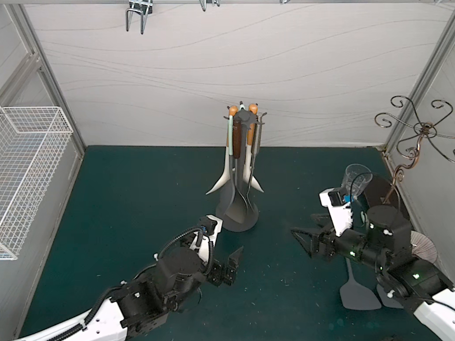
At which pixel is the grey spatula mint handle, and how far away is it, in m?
(355, 296), 0.852 m
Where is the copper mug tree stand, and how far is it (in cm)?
(413, 141), 86.3 cm
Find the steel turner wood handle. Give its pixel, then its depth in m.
(240, 118), 0.737 m
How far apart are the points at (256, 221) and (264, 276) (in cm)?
18.0
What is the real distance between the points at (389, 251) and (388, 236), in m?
0.033
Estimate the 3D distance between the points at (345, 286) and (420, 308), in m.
0.389
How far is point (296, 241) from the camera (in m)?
0.703
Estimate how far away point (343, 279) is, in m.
0.909
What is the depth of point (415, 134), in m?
0.836
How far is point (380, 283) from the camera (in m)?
0.559
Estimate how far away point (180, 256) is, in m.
0.559
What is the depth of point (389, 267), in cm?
56.2
